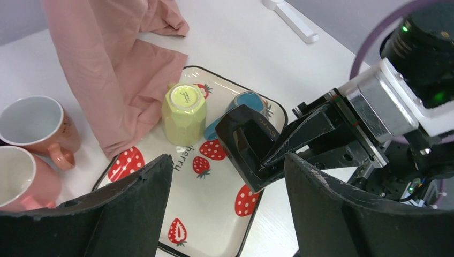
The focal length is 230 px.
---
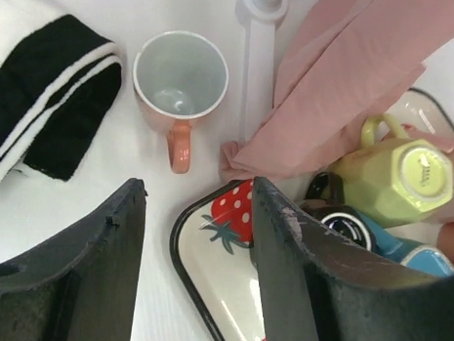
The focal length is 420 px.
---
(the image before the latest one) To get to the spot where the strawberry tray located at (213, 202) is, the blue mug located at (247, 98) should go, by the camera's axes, 6.1 cm to the left, 18.4 cm down and 1.7 cm forward.
